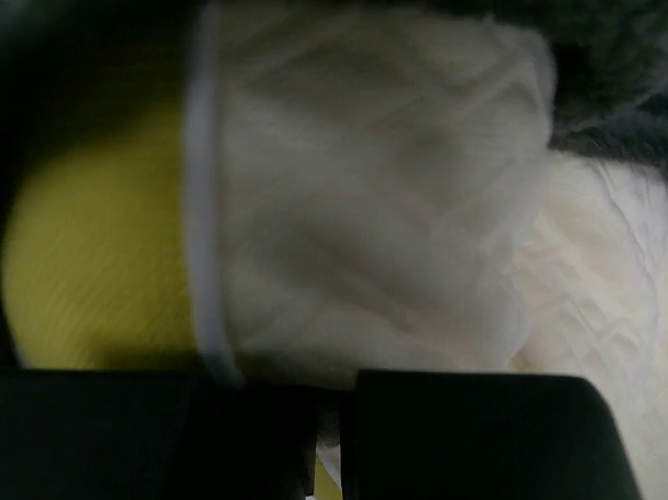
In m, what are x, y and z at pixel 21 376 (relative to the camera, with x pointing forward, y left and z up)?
(0.035, 0.025, -0.010)

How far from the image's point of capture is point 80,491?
0.029 metres

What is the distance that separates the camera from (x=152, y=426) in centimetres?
3.2

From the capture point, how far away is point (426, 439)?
3.0 cm

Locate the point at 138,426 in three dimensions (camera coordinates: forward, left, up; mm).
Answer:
(32, 14, -13)

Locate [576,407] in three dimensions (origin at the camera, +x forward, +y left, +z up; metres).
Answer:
(0.032, -0.018, -0.012)

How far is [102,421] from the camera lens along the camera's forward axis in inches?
1.26

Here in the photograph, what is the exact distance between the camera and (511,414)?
0.103 ft

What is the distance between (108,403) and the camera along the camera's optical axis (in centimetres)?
3.3

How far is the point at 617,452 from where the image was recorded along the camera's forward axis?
30 millimetres

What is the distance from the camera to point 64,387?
0.034 metres

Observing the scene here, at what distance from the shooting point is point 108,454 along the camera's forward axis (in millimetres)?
31
